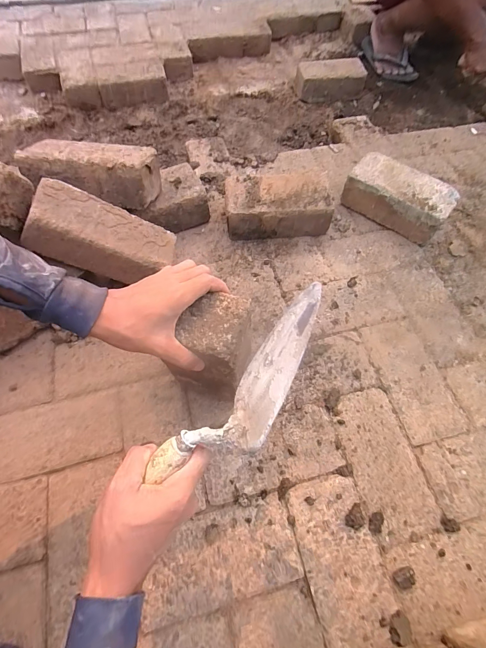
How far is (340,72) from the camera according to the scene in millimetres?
1065

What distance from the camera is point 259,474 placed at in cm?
47.2

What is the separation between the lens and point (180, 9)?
1225 millimetres

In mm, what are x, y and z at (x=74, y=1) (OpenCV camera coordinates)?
(-657, -1255, 1250)

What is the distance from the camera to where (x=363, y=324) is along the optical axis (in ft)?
1.94

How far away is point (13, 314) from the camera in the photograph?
52.7cm

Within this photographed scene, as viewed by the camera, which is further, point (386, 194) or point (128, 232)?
point (386, 194)

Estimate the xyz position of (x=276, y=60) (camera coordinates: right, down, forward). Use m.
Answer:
(0.132, -1.036, 1.262)

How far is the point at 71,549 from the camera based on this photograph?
1.385ft

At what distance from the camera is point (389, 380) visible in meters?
0.54

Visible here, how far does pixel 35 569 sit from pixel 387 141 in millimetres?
1151

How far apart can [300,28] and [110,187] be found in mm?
1324

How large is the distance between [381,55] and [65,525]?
165.2cm

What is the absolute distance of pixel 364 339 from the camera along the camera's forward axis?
577 millimetres

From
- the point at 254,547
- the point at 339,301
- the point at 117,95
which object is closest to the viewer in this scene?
the point at 254,547

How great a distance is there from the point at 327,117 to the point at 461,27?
38.9 centimetres

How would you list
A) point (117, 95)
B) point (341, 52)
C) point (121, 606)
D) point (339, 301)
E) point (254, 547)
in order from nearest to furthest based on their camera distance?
point (121, 606), point (254, 547), point (339, 301), point (117, 95), point (341, 52)

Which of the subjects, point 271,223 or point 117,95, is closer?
point 271,223

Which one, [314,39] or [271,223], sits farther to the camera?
[314,39]

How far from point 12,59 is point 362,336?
1404mm

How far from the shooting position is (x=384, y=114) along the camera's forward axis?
1085 mm

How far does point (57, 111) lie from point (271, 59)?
2.709ft

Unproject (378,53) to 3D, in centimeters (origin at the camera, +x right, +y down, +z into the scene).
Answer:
(50.1, -99.6, 118.4)
